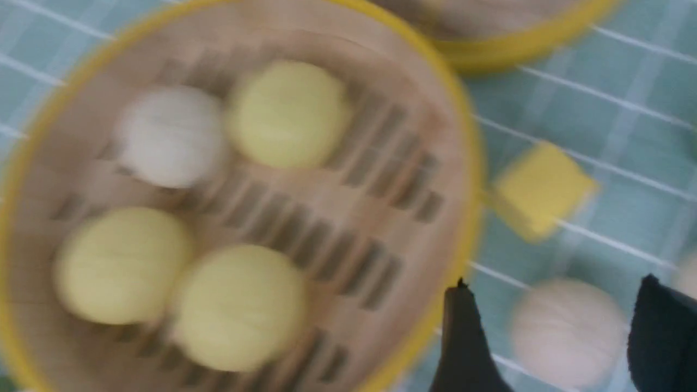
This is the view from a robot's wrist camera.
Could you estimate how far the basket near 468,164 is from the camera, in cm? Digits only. 22.6
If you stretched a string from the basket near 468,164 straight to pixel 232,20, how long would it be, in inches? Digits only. 5.7
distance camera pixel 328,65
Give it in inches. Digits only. 10.7
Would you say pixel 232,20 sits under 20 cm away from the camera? No.
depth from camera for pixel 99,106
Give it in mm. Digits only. 261
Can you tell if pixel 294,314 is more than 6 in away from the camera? Yes.
